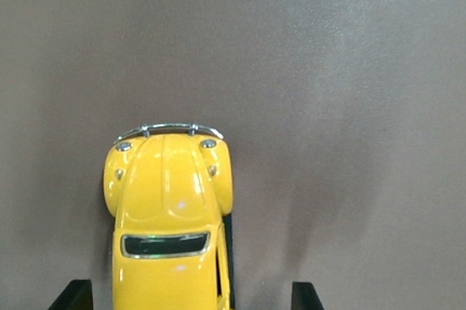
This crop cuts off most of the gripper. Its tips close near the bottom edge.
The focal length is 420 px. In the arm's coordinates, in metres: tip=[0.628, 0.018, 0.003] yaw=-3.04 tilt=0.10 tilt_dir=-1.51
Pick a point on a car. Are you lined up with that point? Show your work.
Car: pixel (169, 263)
Where the gripper would land: (195, 297)
Offset right in the image ≈ -0.007 m
Offset up in the image ≈ 0.022 m
Image right, in the arm's axes = (cos(yaw), sin(yaw)) = (cos(-3.04), sin(-3.04)) = (-0.995, -0.101)
Image up, in the arm's axes = (-sin(yaw), cos(yaw)) = (0.101, -0.995)
Move = offset right · image right + offset up · image up = -0.007 · (-0.995, -0.101) + 0.022 · (0.101, -0.995) = (0.009, -0.021) m
Goal = tip + move = (0.628, 0.018) + (0.009, -0.021) = (0.637, -0.003) m
Distance to move = √(0.009² + (-0.021)²) = 0.023 m
Lined up (within 0.02 m)? 0.023 ≥ 0.02, so no
